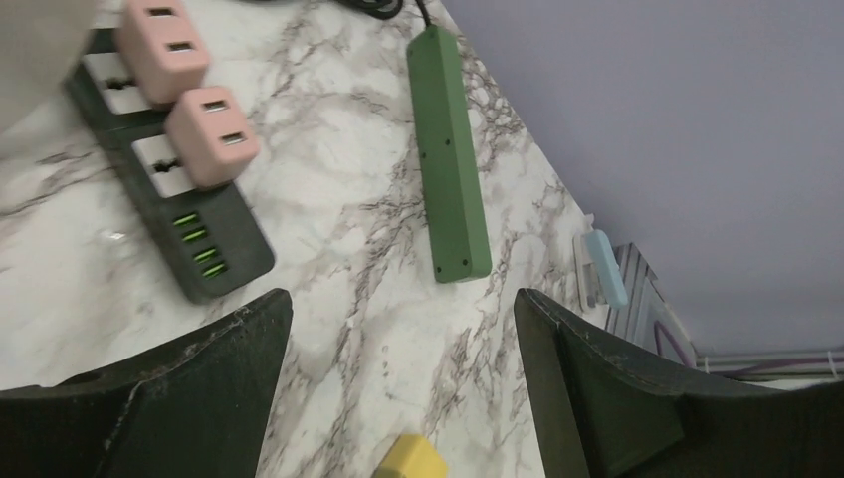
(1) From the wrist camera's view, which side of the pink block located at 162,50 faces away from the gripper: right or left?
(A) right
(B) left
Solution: B
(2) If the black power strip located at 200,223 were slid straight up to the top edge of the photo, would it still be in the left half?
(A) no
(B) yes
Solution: B
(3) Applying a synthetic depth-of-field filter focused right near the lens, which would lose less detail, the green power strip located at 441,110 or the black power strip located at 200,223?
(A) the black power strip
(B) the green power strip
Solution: A
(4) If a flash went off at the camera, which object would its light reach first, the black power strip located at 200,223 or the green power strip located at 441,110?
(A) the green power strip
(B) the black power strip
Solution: B
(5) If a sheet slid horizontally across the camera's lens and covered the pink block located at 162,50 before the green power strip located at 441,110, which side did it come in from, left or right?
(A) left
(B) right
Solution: A
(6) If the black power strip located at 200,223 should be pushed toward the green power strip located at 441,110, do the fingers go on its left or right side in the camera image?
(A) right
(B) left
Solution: B
